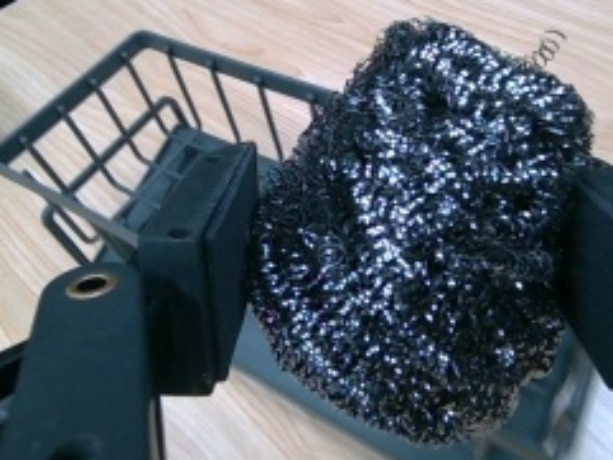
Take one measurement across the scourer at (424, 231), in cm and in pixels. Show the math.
Actual span ≈ 4.7 cm
Endpoints: (283, 166), (551, 290)
Span in pixels = sqrt((551 - 283)^2 + (290 - 166)^2) = 295 px
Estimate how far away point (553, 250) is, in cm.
8.5
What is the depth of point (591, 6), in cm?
40.2
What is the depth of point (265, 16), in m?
0.439
